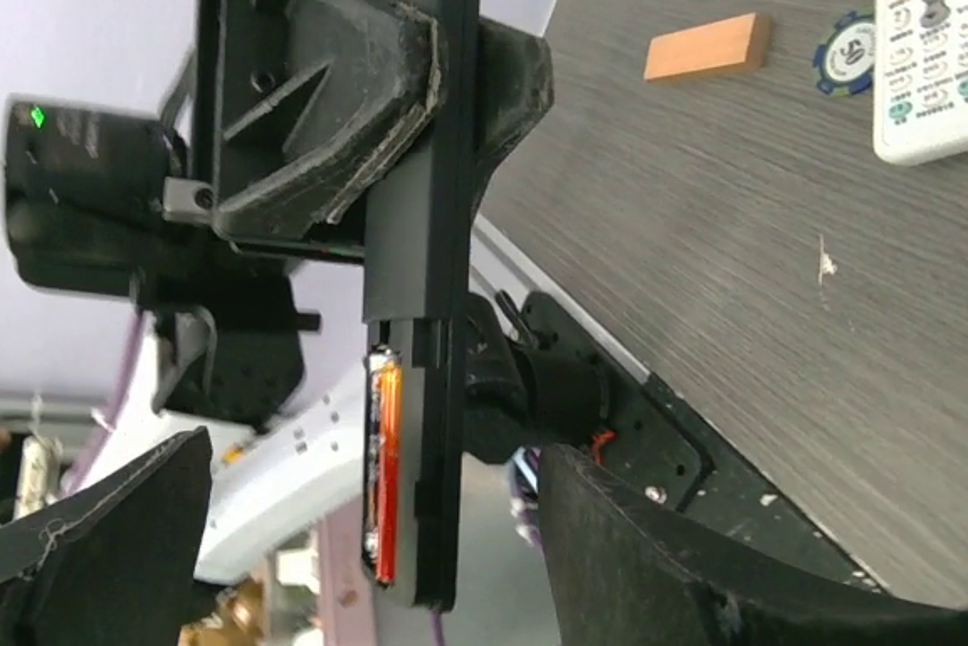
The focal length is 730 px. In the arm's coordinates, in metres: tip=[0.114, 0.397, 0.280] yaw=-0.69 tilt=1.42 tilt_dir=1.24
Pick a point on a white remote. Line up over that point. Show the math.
White remote: pixel (953, 7)
Spot straight below the gripper: (370, 453)
Gap right in the picture ≈ 0.019 m
Gap up in the picture ≈ 0.191 m
Picture right, in the arm's axes = (cos(yaw), sin(yaw)) = (cos(-0.69), sin(-0.69)) = (0.771, -0.637)
Picture up, in the arm's axes = (-sin(yaw), cos(yaw)) = (0.637, 0.771)
Move = gap right × picture right + gap up × picture up = 0.019 × (0.771, -0.637) + 0.191 × (0.637, 0.771) = (0.136, 0.135) m
New position = tip + move = (0.114, 0.397) + (0.136, 0.135) = (0.250, 0.532) m
Length of the move = √(0.136² + 0.135²) = 0.192 m
Lined up already (within 0.02 m)? 0.192 ≥ 0.02, so no
